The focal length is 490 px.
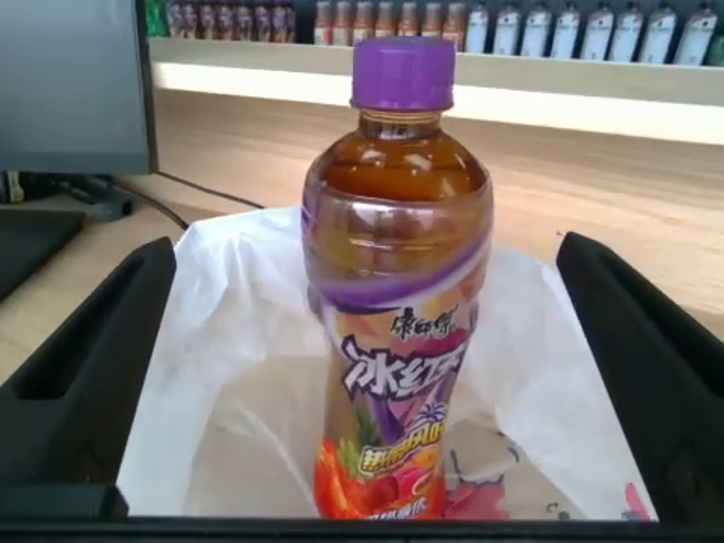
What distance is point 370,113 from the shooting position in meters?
0.155

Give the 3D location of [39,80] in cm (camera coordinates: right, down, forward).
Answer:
(-23.7, -14.0, 35.0)

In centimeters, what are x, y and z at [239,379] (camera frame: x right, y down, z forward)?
(-7.2, 6.3, 28.7)

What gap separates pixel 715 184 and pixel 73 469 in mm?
425

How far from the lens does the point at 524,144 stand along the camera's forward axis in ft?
1.271

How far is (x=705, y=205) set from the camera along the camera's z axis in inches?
14.73

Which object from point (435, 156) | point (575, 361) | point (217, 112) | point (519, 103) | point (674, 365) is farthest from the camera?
point (217, 112)

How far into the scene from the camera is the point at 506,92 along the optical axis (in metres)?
0.281

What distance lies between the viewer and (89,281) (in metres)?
0.426

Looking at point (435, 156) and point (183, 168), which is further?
point (183, 168)

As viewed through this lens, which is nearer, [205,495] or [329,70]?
[205,495]

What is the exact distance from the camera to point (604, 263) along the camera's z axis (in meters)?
0.109

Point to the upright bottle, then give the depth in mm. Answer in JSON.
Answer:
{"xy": [398, 315], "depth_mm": 157}

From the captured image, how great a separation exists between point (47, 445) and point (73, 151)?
1.200 feet

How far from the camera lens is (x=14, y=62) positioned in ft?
1.141

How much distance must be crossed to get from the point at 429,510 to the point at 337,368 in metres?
0.093

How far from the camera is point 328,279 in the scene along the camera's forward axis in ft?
0.540

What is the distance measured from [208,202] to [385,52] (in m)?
0.409
